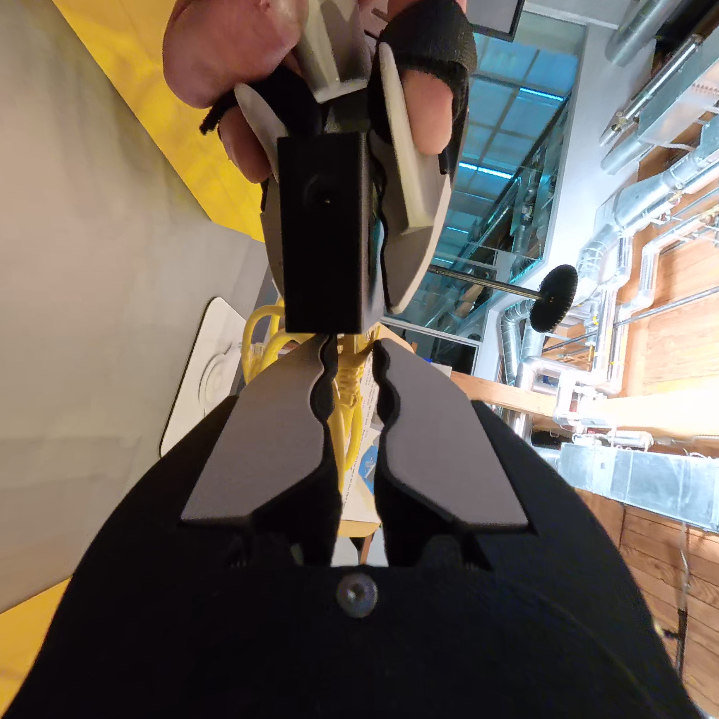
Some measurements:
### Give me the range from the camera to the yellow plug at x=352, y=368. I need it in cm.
It's roughly 13.3 centimeters from the lens.

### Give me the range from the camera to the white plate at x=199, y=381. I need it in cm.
It's roughly 45.6 centimeters from the lens.

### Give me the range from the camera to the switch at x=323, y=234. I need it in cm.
It's roughly 9.4 centimeters from the lens.

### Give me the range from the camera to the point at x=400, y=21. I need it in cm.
It's roughly 10.5 centimeters from the lens.

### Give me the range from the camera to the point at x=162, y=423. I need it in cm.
It's roughly 39.6 centimeters from the lens.

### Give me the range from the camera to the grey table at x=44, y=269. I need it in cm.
It's roughly 21.3 centimeters from the lens.

